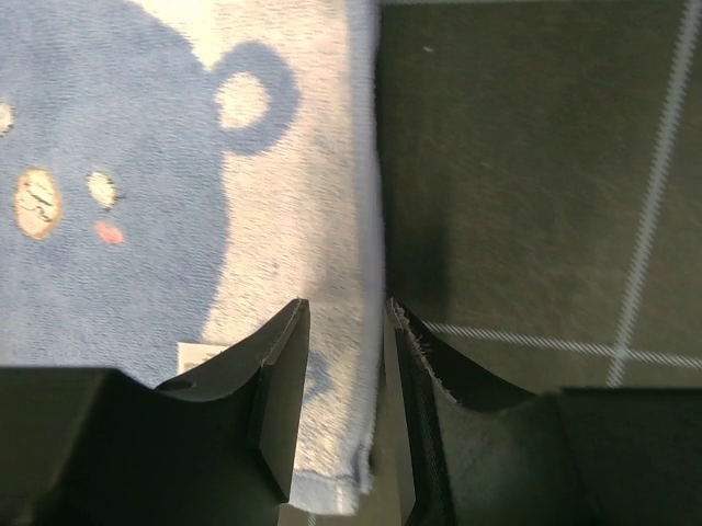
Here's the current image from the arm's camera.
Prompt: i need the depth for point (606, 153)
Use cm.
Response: It's about 13.1 cm away.

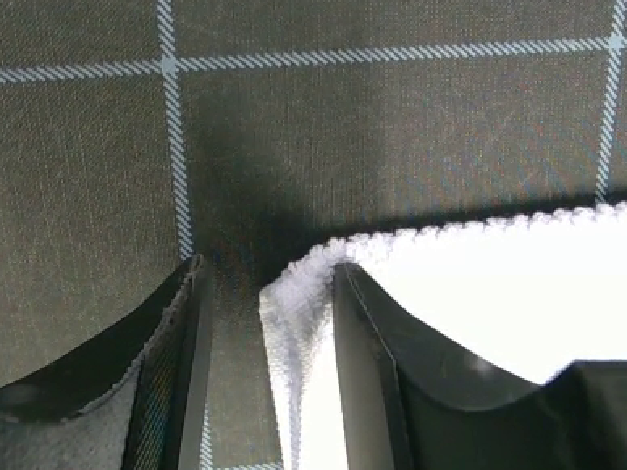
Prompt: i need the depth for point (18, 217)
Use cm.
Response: It's about 14.1 cm away.

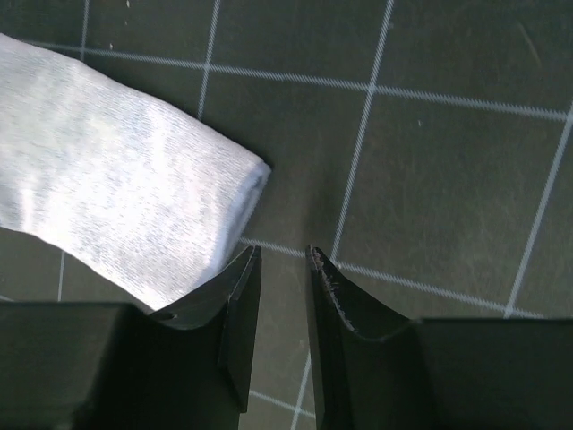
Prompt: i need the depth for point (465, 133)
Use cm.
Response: It's about 19.5 cm away.

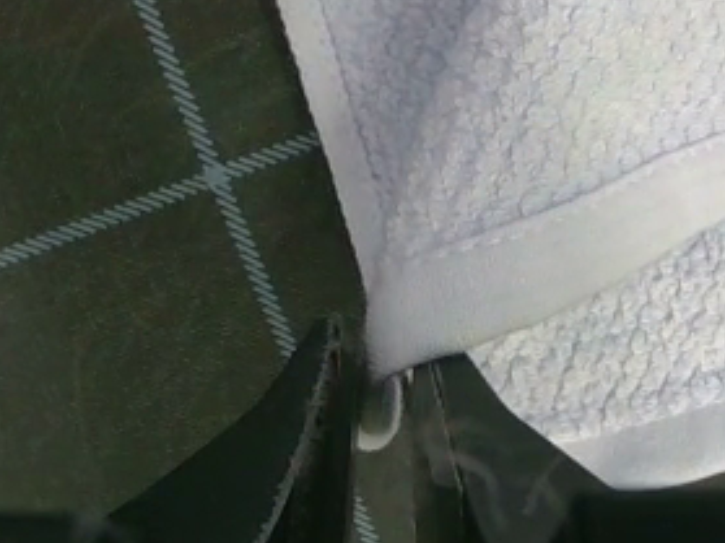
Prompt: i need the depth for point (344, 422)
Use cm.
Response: It's about 12.6 cm away.

